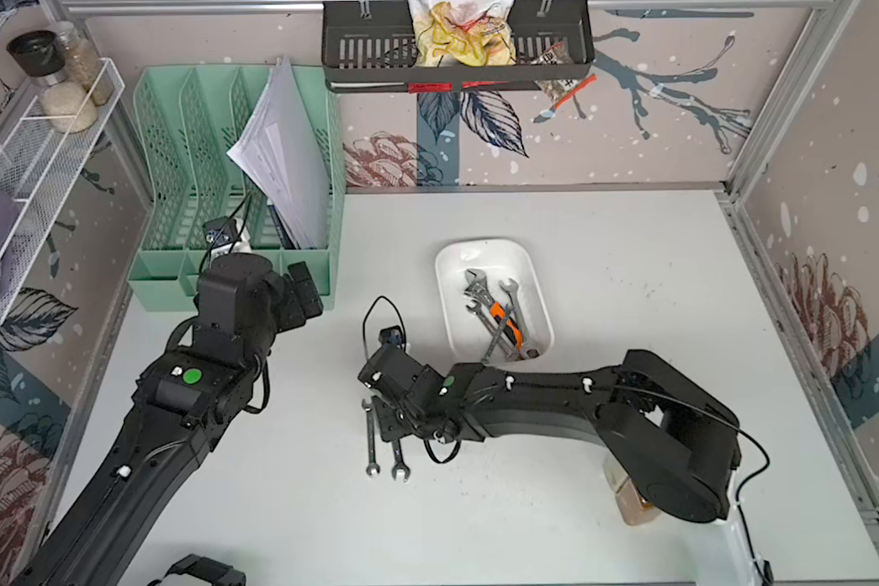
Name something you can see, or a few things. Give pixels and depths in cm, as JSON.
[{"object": "small silver wrench", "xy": [372, 469], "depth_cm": 87.7}, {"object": "silver wrench in box", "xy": [497, 331], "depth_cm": 101.4}, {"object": "white plastic storage box", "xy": [496, 306], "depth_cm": 103.9}, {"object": "orange handled adjustable wrench", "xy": [476, 285], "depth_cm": 107.0}]
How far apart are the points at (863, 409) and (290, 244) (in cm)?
94.4
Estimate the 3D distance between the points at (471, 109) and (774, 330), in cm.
65.5
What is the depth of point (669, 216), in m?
1.21
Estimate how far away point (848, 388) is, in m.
0.97
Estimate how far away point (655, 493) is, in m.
0.52
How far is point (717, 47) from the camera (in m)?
1.07
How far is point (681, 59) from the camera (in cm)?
109.5
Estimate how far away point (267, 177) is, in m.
0.94
